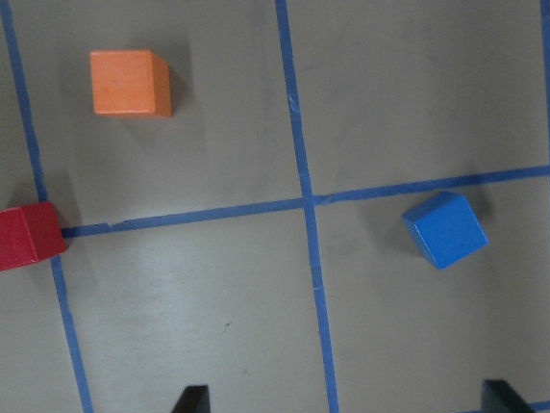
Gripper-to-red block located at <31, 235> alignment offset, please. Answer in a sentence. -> For a straight-on approach to the red block located at <31, 235>, shift the end effector 24.8 cm left and 3.0 cm up.
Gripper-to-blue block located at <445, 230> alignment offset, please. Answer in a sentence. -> For a straight-on approach to the blue block located at <445, 230>, shift the end effector 10.3 cm right and 3.3 cm up.
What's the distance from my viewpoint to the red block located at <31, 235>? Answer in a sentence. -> The distance between the camera and the red block located at <31, 235> comes out to 37.7 cm.
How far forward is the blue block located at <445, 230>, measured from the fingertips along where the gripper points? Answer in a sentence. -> The gripper's remaining advance to be level with the blue block located at <445, 230> is 22.6 cm.
